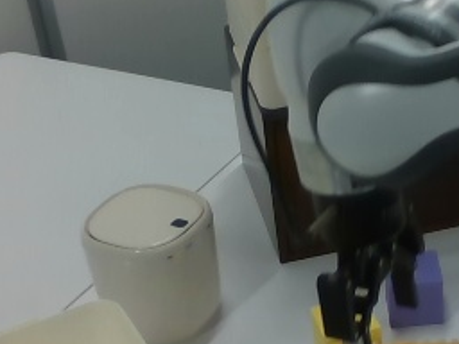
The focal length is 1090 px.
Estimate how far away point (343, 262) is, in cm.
91.2
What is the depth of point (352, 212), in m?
0.881
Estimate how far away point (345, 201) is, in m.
0.881
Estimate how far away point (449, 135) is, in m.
0.702
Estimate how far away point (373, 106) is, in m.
0.704
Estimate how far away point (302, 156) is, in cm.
86.9
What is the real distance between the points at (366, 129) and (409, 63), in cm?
5.1
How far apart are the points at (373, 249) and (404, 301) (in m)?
0.108
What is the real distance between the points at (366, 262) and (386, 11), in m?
0.227
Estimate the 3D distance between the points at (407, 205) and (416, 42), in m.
0.264
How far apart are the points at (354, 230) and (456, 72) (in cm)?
24.2
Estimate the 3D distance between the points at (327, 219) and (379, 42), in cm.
20.8
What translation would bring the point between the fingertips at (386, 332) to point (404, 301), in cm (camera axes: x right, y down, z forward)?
1.9, -2.4, 3.0
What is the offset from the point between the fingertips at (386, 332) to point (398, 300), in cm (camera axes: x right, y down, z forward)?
1.4, -2.6, 3.2
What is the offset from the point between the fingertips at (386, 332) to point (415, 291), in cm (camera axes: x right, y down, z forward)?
2.8, -3.5, 1.9
